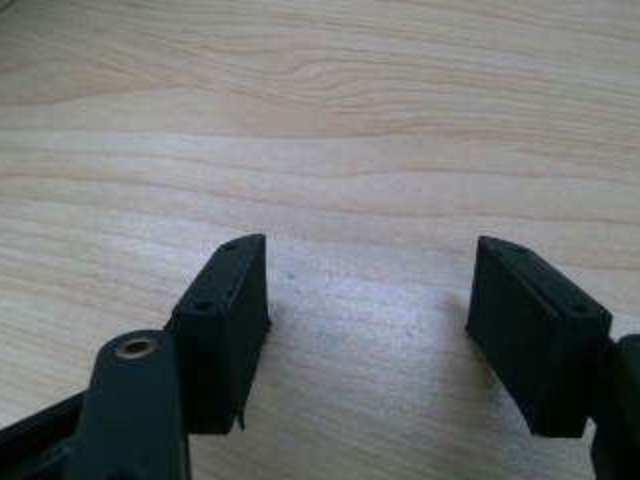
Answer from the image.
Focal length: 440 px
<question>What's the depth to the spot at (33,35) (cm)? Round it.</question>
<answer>17 cm.</answer>
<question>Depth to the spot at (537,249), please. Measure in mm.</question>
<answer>It's roughly 119 mm from the lens.</answer>
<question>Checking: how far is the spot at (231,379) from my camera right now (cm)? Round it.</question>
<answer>I'd estimate 7 cm.</answer>
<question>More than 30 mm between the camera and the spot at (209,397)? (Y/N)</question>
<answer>Y</answer>
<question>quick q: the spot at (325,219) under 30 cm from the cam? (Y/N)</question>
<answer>Y</answer>
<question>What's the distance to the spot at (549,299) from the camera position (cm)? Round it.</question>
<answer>7 cm or so.</answer>
